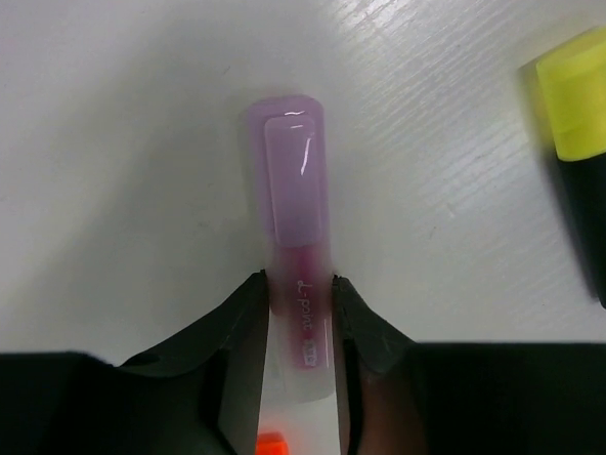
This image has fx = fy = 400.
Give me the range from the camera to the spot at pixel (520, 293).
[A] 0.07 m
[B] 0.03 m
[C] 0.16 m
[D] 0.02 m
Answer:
C
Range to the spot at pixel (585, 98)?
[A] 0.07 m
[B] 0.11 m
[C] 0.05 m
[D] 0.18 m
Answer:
B
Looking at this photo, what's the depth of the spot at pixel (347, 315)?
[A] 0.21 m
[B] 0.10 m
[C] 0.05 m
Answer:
B
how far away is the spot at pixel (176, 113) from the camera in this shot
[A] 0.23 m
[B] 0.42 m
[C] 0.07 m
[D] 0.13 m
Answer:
D
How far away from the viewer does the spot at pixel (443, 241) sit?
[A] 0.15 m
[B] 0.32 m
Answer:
A
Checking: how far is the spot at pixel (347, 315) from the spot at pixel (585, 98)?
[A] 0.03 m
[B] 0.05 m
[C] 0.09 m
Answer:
C
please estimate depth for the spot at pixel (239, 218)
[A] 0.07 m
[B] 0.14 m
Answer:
B
